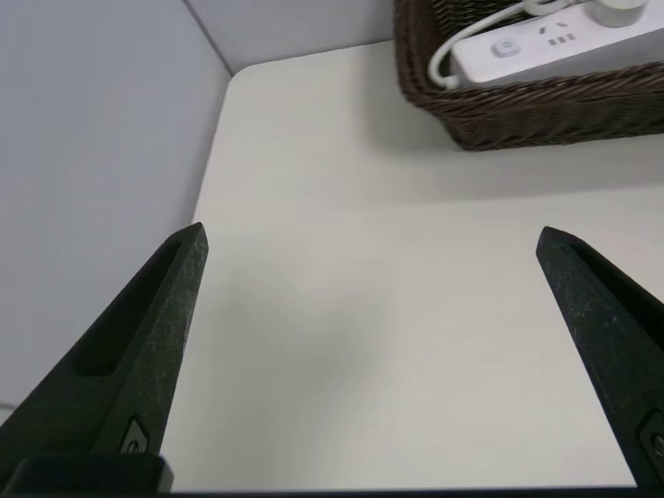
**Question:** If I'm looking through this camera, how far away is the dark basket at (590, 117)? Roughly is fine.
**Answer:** 32 cm

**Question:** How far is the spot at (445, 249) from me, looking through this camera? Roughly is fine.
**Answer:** 36 cm

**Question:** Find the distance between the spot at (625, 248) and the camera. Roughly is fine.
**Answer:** 31 cm

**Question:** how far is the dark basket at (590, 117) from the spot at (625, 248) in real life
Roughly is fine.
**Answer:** 10 cm

